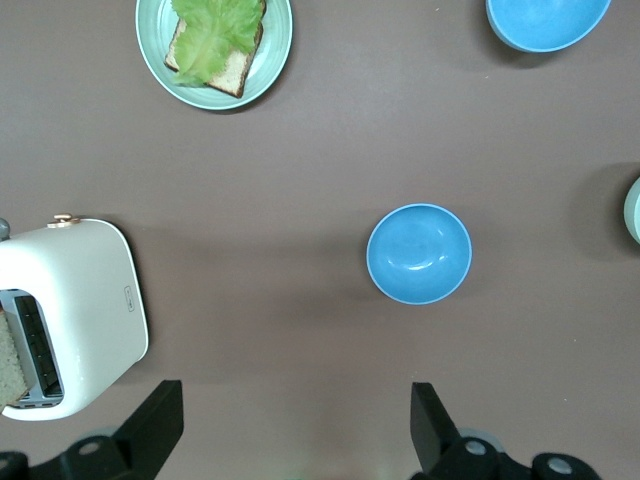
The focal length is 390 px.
### Could you tell me whether the blue bowl at (418, 249) would fit into a gap 11 centimetres wide? Yes or no?
No

